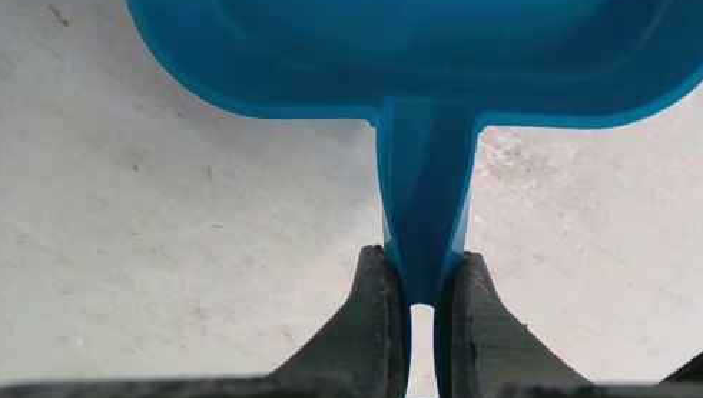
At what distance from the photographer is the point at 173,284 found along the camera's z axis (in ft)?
0.655

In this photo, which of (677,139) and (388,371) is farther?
(677,139)

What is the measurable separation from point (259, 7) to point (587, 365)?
0.526 feet

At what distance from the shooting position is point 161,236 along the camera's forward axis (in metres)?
0.190

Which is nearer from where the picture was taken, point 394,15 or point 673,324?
point 394,15

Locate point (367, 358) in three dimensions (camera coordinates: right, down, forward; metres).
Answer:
(0.002, 0.022, 0.085)

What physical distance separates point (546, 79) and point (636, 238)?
0.073 meters

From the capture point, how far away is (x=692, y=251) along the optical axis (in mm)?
179

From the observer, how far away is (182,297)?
20.2cm

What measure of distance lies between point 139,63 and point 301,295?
0.083m

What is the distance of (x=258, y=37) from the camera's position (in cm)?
14.2

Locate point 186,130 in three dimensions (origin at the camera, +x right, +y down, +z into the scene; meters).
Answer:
(-0.043, -0.018, 0.170)

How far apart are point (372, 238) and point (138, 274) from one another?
73mm

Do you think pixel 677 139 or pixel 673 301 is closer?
pixel 677 139

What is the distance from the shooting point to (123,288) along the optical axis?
0.203 meters

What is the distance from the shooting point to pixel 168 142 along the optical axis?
17.3cm

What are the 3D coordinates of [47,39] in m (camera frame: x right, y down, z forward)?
(-0.072, -0.039, 0.160)

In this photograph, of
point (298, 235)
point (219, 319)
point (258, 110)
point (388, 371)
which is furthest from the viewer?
point (219, 319)

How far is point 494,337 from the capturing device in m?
0.090

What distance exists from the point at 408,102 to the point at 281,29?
0.038 meters

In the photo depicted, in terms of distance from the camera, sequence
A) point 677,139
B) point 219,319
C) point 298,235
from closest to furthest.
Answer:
point 677,139 → point 298,235 → point 219,319

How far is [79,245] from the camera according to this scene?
194mm
